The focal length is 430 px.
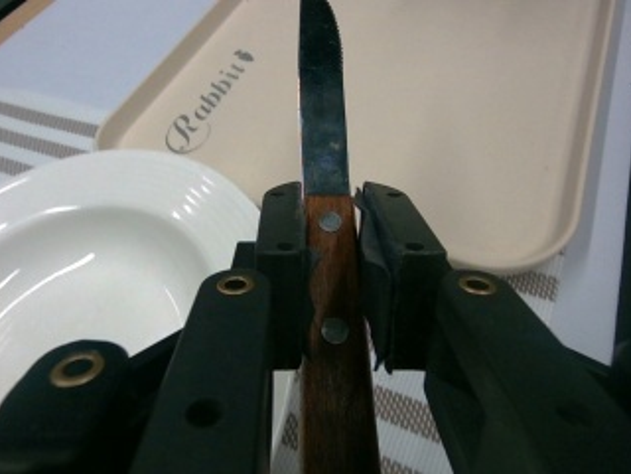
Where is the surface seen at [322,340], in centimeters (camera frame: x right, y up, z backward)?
(0.1, -2.2, -9.0)

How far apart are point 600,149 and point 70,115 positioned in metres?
0.332

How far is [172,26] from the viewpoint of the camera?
1.155ft

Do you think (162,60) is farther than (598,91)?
Yes

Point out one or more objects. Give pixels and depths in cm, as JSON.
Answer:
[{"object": "beige tray", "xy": [517, 127], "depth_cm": 22.3}, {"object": "knife", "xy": [326, 178], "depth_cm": 11.0}]

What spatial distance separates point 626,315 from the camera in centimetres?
16.2

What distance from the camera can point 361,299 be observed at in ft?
0.309

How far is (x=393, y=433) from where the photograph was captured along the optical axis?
154 mm

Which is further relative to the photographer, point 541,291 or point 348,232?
point 541,291

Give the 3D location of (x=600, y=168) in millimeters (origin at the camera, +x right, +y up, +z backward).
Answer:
(132, 32, -201)

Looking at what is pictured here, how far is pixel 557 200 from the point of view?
0.639 ft

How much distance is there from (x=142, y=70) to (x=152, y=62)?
0.034 ft

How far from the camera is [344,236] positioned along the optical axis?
0.101 metres

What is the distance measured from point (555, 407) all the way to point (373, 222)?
5.7 cm

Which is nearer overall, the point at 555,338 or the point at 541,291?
the point at 555,338

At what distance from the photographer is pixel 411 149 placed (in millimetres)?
226

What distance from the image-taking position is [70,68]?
0.343 metres

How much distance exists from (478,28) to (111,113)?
9.53 inches
